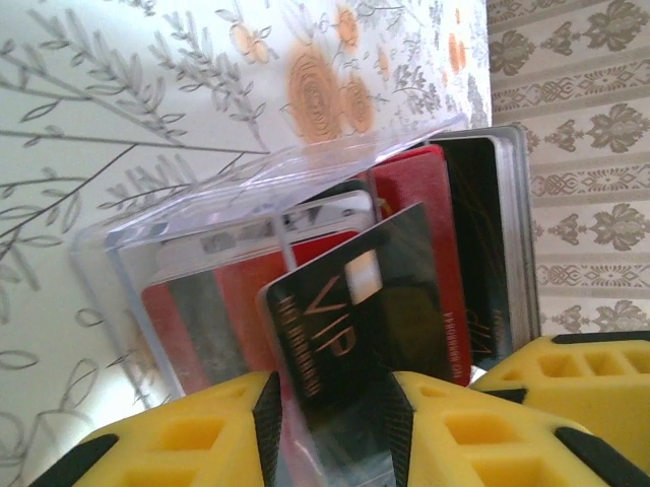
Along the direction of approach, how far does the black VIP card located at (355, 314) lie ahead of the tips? The forward offset of the black VIP card located at (355, 314) from the gripper's fingertips along the tool axis is 7 mm.
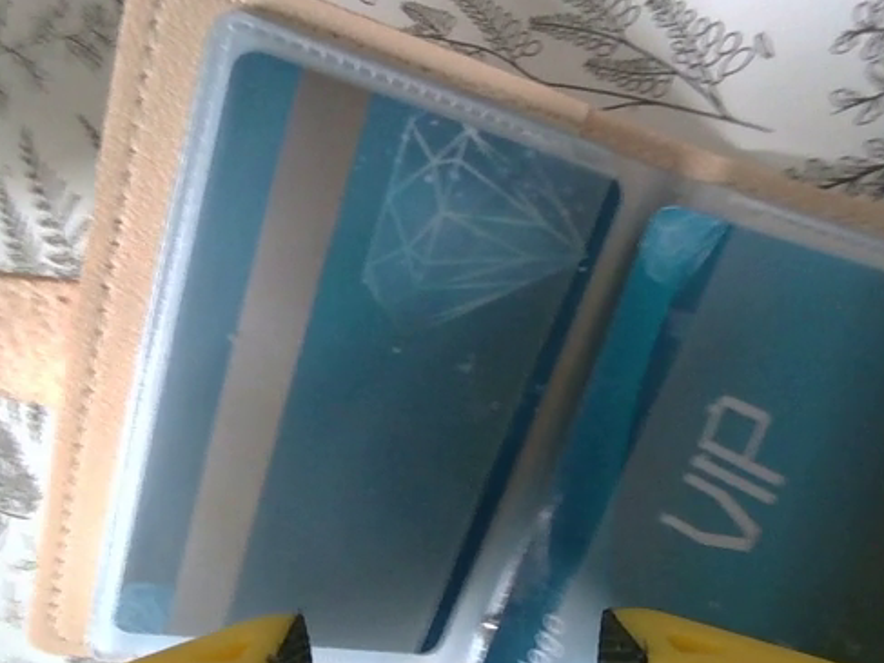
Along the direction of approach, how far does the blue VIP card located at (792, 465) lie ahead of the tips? The forward offset of the blue VIP card located at (792, 465) from the gripper's fingertips along the tool axis is 5 mm.
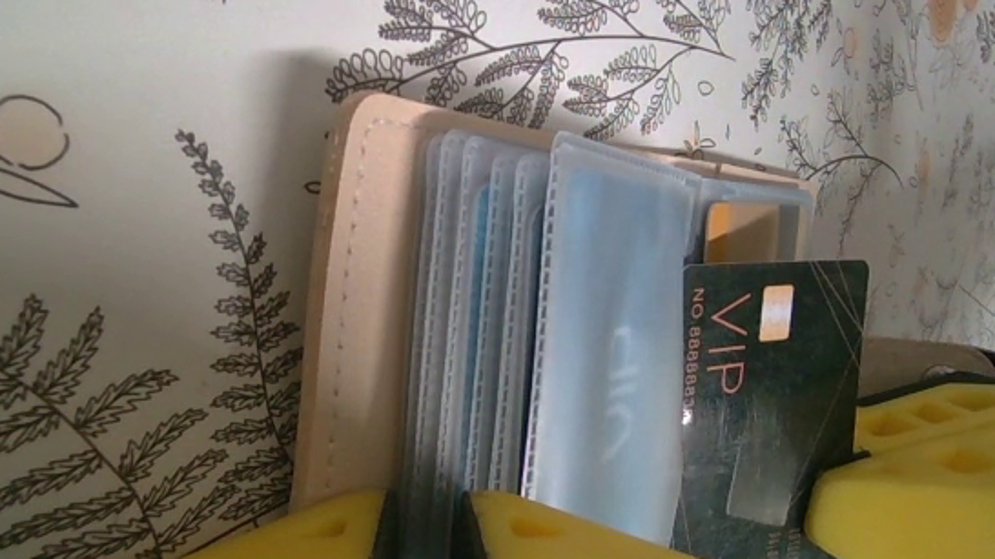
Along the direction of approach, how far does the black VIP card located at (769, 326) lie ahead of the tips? The forward offset of the black VIP card located at (769, 326) from the gripper's fingertips along the tool axis is 49 mm.
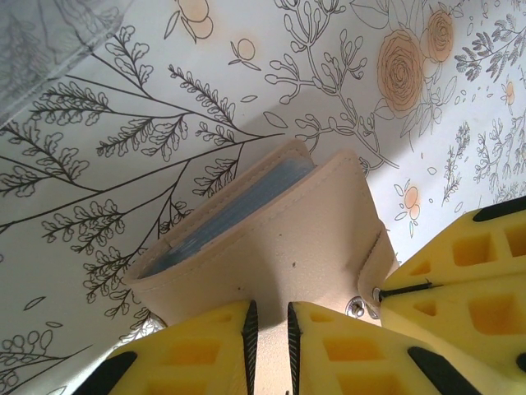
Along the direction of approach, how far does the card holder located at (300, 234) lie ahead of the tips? The forward offset of the card holder located at (300, 234) from the gripper's fingertips along the tool axis is 9 mm.
